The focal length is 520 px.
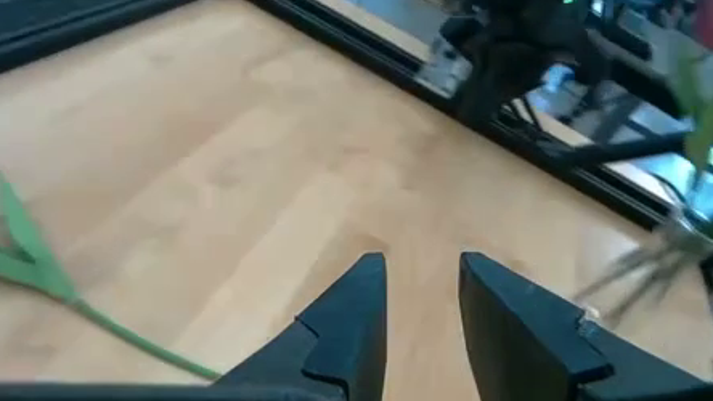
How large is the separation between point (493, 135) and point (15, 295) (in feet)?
1.81

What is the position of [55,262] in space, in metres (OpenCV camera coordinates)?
(-0.187, 0.038, 0.329)

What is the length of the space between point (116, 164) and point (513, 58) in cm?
34.3

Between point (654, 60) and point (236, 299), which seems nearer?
point (236, 299)

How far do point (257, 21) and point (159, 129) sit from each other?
0.900 feet

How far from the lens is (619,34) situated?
1.06m

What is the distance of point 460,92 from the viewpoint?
26.89 inches

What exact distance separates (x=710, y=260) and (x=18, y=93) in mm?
792

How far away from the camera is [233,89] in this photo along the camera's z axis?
0.55 metres

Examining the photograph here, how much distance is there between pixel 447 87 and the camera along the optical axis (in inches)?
27.50

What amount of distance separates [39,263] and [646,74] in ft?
3.58

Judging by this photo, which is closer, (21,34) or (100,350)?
(100,350)

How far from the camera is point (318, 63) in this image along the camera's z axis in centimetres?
65.6

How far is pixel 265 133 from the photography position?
512mm

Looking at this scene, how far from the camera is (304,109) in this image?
1.867 ft

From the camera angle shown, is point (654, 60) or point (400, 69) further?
point (654, 60)

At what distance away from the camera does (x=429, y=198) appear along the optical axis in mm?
541

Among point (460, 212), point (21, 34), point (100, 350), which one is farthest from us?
point (460, 212)

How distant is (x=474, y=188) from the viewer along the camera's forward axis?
0.59 meters

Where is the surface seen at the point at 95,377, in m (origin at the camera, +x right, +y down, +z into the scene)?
(-0.146, 0.100, 0.296)

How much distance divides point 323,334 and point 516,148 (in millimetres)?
651

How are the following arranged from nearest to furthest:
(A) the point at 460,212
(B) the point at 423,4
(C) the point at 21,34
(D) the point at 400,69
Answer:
(C) the point at 21,34, (A) the point at 460,212, (D) the point at 400,69, (B) the point at 423,4

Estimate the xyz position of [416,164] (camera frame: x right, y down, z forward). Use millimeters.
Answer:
(67, -40, 577)
